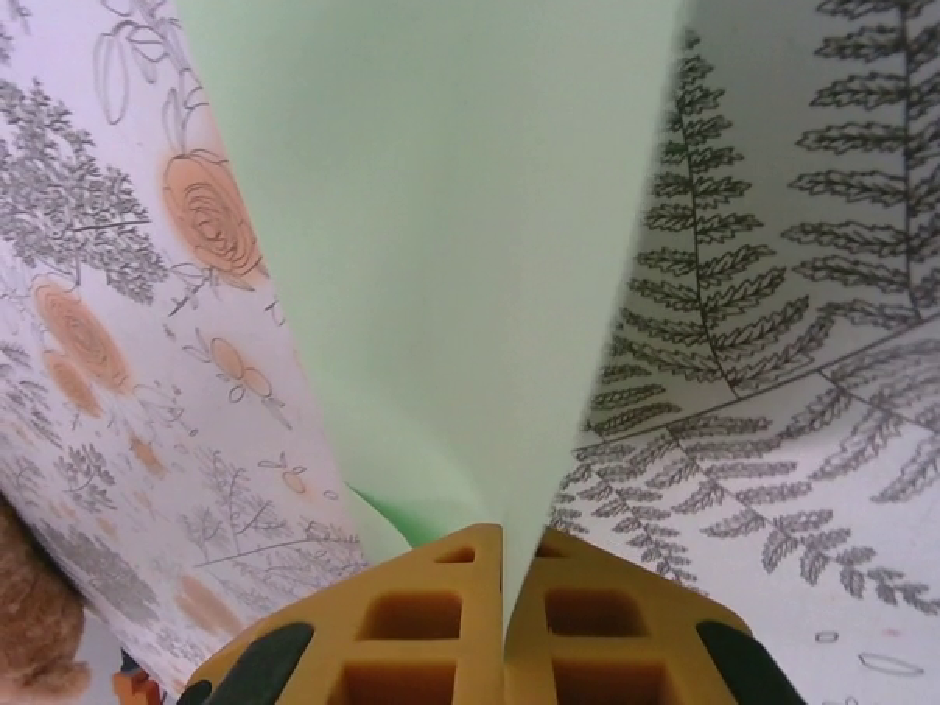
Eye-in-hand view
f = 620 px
From the fingertips, how far forward (along the gripper axis) is the pale green paper at (438, 122) in centimetres? Return JSON.

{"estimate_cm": 1.9}

What left-right shift would put the TCP in line with the pale green paper at (438, 122) in centimetres? Return JSON. Count right as positive.

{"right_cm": -0.9}

Which direction, up or down in its own view, must the hand go to point right at the pale green paper at (438, 122)? Return JSON.

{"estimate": "up"}

